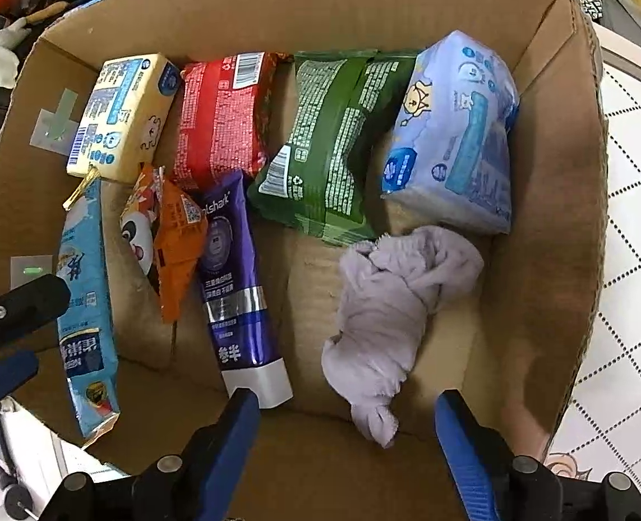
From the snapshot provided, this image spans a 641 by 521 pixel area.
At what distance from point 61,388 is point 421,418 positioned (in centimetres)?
23.0

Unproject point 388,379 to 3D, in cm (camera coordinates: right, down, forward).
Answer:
(3.2, 5.7, 15.7)

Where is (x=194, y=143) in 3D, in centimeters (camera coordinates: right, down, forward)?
(-7.6, -7.2, 19.1)

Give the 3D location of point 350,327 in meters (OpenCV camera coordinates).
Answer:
(0.014, 0.032, 0.163)

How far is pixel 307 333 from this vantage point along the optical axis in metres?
0.202

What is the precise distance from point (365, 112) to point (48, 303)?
161 mm

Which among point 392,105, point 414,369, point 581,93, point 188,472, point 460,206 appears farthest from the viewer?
point 414,369

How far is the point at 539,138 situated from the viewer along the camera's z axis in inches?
4.99

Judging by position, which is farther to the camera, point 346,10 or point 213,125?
point 213,125

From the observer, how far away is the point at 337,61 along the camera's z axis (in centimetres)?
17.0

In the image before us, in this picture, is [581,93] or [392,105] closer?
[581,93]

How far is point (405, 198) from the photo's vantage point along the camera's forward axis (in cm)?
15.5

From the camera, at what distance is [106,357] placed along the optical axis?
5.23 inches

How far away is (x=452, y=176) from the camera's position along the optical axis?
134 mm

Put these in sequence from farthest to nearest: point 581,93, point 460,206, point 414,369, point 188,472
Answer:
point 414,369, point 460,206, point 581,93, point 188,472

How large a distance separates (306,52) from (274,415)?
225mm

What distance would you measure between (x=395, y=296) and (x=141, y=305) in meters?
0.181

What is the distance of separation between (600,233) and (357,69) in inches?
5.46

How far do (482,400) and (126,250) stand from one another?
0.253 m

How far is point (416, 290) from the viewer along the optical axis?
0.152 meters

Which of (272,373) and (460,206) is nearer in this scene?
(460,206)

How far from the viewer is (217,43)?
18.9cm

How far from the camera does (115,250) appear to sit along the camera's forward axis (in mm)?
234
